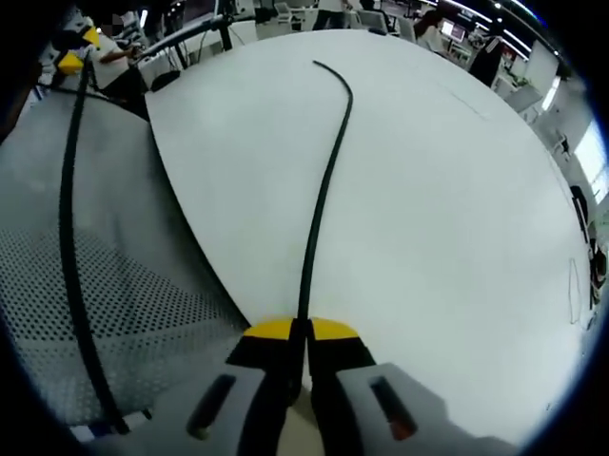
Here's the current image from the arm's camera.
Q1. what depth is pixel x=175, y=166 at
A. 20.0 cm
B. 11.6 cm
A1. A.

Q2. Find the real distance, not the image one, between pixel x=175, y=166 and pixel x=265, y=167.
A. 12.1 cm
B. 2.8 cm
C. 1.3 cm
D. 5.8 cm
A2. A.

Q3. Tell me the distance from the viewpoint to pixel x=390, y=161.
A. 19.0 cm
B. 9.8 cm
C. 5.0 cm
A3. A.

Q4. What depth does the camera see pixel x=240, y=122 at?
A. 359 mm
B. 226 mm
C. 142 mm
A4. B.

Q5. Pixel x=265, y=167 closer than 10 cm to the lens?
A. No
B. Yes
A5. A.

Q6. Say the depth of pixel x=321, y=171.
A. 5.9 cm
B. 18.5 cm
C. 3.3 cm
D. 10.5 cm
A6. B.

